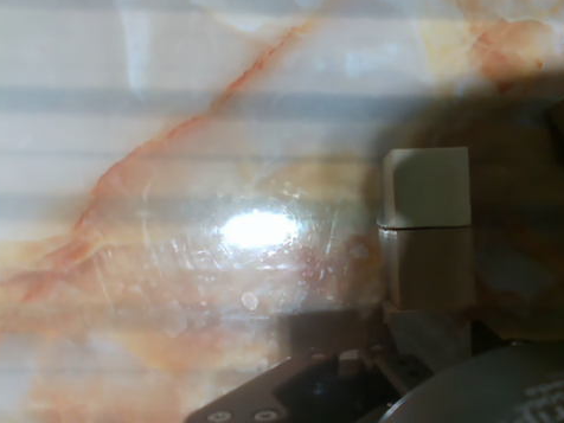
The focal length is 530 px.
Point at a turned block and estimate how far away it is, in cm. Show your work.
Location: (427, 252)
Endpoints: (426, 229), (429, 309)
Size in the image = sqrt((429 - 426)**2 + (309 - 229)**2) = 80 px
Real size ~ 3.0 cm
Depth = focal length * real size / size in the image = 530 * 3.0 / 80 = 19.9 cm
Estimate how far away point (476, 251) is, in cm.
23.2
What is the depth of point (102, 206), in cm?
22.5
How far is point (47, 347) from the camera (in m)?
0.22
